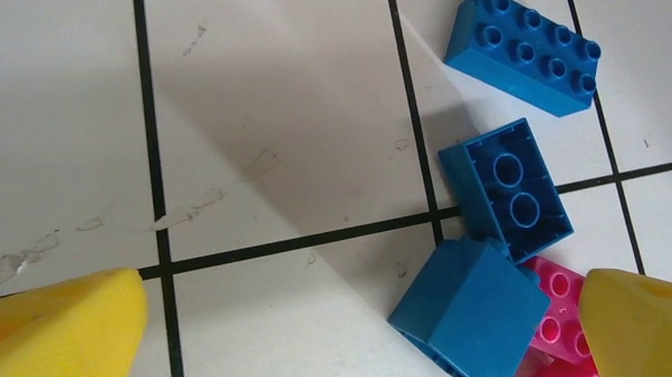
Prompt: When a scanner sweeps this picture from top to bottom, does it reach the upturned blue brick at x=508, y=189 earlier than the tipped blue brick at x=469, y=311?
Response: Yes

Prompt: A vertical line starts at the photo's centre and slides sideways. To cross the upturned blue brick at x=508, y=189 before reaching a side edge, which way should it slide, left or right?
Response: Right

